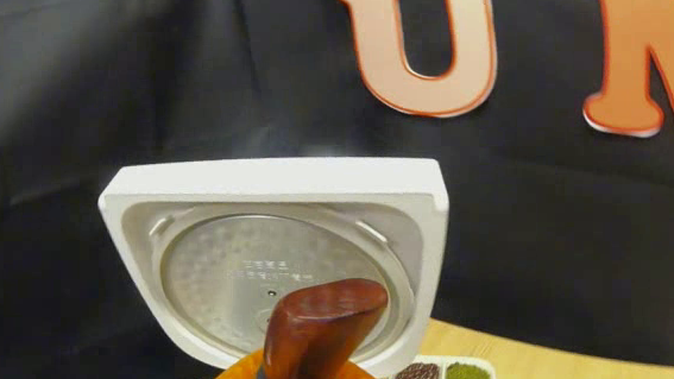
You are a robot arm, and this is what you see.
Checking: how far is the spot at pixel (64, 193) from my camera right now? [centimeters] Around 57.7 cm.
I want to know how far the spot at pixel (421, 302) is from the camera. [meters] It's roughly 0.260 m from the lens.
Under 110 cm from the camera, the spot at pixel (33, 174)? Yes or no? yes
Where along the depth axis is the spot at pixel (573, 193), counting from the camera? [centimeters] It's about 52.7 cm away.
